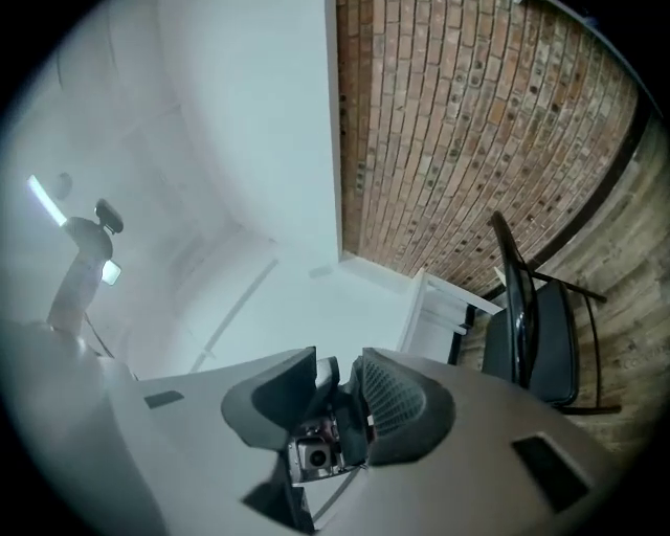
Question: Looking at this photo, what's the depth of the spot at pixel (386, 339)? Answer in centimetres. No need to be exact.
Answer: ~104 centimetres

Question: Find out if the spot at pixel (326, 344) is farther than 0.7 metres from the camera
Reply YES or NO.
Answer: YES

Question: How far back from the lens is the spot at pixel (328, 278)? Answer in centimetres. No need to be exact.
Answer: ~149 centimetres

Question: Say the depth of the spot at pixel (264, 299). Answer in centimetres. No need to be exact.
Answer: ~144 centimetres

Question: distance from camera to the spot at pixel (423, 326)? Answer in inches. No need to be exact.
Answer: ~49 inches

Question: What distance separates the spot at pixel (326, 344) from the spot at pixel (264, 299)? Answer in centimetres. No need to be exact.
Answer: ~74 centimetres

